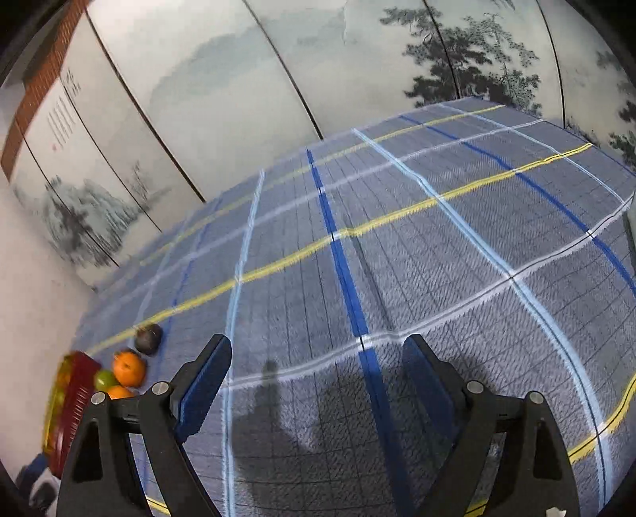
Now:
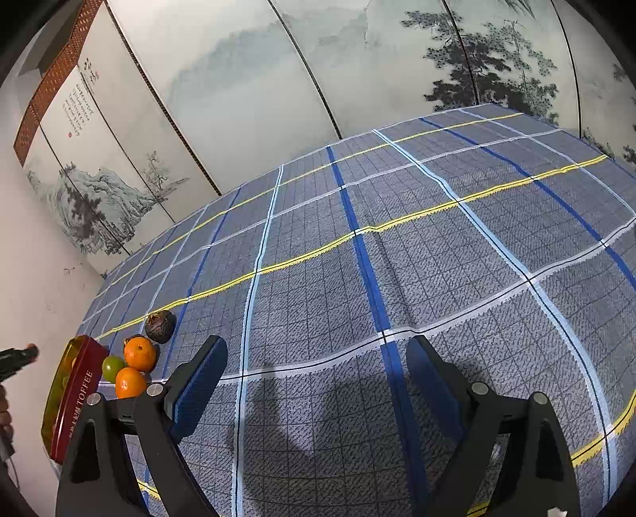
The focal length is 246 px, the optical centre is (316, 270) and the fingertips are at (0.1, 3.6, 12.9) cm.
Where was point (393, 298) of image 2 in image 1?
[371, 303]
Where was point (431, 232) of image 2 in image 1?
[410, 231]
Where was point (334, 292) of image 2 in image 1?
[312, 298]
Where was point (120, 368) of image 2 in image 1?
[111, 384]
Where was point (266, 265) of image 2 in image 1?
[248, 274]
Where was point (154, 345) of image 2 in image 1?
[142, 359]
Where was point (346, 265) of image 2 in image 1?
[324, 271]
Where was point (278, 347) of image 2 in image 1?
[260, 355]
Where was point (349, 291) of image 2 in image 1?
[327, 297]
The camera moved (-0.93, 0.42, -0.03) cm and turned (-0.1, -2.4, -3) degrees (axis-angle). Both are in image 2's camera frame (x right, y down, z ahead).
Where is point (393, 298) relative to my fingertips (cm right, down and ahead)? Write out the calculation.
Match in image 1: (371, 303)
Lens distortion: too large to triangulate
Depth ≈ 15.2 cm
Right of the camera ≈ 4.9 cm
Down from the camera ≈ 1.8 cm
Offset = (right, down, depth) − fingertips = (4.9, 1.8, 15.2) − (0.1, 3.6, 12.9) = (4.8, -1.8, 2.3) cm
Would the fingertips close on that exact spot? no
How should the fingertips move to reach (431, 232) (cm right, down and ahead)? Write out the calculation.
Match in image 1: (410, 231)
Lens distortion: small
With the camera's turn undone = (410, 231) rotated by (0.1, 2.4, 3) degrees = (424, 235)
Shift in x = 424 − 431 = -7 px, too small to triangulate
Depth ≈ 18.2 cm
Right of the camera ≈ 9.4 cm
Down from the camera ≈ -3.1 cm
Offset = (right, down, depth) − fingertips = (9.4, -3.1, 18.2) − (0.1, 3.6, 12.9) = (9.3, -6.7, 5.3) cm
Would the fingertips close on that exact spot? no
